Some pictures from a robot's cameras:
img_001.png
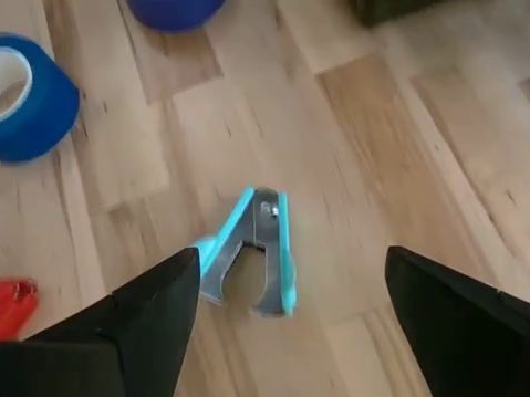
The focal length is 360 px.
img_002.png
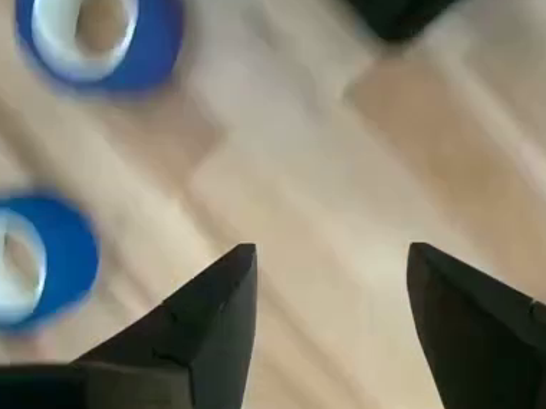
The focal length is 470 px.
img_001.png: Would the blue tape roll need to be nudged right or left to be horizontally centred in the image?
right
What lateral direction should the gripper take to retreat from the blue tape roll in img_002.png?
right
